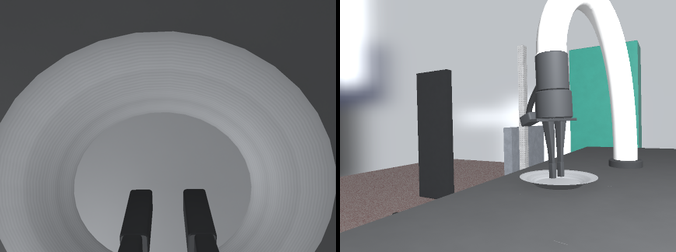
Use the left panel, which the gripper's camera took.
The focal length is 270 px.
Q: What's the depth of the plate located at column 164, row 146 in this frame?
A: 13.2 centimeters
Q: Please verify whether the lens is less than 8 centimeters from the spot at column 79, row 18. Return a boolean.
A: False
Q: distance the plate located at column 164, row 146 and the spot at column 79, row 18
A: 6.8 centimeters
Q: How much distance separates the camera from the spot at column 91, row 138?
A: 12.9 centimeters
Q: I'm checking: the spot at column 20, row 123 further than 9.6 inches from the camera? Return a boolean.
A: False
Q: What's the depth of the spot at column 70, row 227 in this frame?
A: 14.4 centimeters
